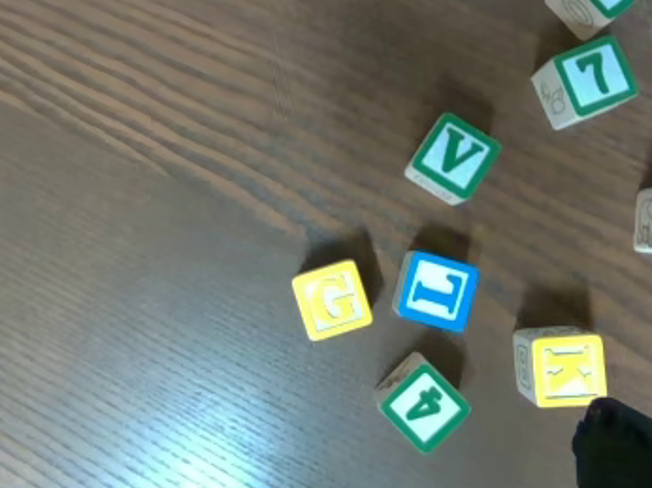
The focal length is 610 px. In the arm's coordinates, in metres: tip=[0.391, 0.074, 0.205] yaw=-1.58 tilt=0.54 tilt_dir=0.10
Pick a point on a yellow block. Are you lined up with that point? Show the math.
Yellow block: at (328, 287)
Going straight down, the gripper lands at: (300, 325)
Offset right in the picture ≈ 0.013 m
Offset up in the picture ≈ 0.018 m
Picture right, in the arm's axes = (cos(yaw), sin(yaw)) = (cos(-1.58), sin(-1.58)) = (-0.009, -1.000)
Picture up, in the arm's axes = (-sin(yaw), cos(yaw)) = (1.000, -0.009)
Move = offset right × picture right + offset up × picture up = 0.013 × (-0.009, -1.000) + 0.018 × (1.000, -0.009) = (0.018, -0.013) m
Goal = tip + move = (0.391, 0.074) + (0.018, -0.013) = (0.409, 0.061) m
Length of the move = √(0.018² + (-0.013)²) = 0.022 m
Lined up (within 0.02 m)? 0.022 ≥ 0.02, so no
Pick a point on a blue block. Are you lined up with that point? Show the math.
Blue block: at (436, 285)
Going straight down, the gripper lands at: (300, 325)
Offset right in the picture ≈ 0.060 m
Offset up in the picture ≈ 0.019 m
Picture right, in the arm's axes = (cos(yaw), sin(yaw)) = (cos(-1.58), sin(-1.58)) = (-0.009, -1.000)
Picture up, in the arm's axes = (-sin(yaw), cos(yaw)) = (1.000, -0.009)
Move = offset right × picture right + offset up × picture up = 0.060 × (-0.009, -1.000) + 0.019 × (1.000, -0.009) = (0.018, -0.060) m
Goal = tip + move = (0.391, 0.074) + (0.018, -0.060) = (0.409, 0.014) m
Length of the move = √(0.018² + (-0.060)²) = 0.063 m
Lined up (within 0.02 m)? 0.063 ≥ 0.02, so no
